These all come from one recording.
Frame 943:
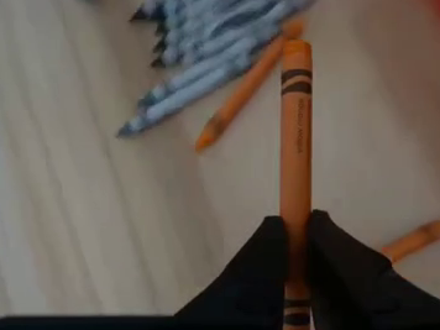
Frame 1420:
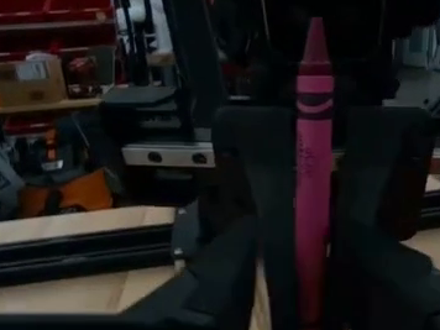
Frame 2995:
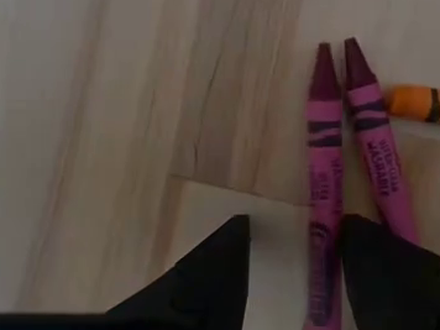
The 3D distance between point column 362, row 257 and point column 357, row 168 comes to 0.9 inches.
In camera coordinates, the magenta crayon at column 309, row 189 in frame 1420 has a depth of 3.9 inches.
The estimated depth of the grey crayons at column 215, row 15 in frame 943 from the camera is 9.2 inches.
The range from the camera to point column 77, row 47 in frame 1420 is 146.1 inches.
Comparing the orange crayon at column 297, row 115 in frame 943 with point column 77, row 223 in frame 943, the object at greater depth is point column 77, row 223 in frame 943.
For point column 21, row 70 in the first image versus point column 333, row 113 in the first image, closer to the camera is point column 333, row 113 in the first image.
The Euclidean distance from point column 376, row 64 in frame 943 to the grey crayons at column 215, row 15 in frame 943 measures 3.8 inches.
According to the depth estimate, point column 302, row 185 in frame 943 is 3.8 inches from the camera.
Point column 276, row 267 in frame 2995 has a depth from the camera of 4.1 inches.
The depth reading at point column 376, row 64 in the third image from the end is 8.0 inches.
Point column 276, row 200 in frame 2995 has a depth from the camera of 4.0 inches.
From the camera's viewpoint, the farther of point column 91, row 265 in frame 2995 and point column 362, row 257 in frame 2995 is point column 91, row 265 in frame 2995.
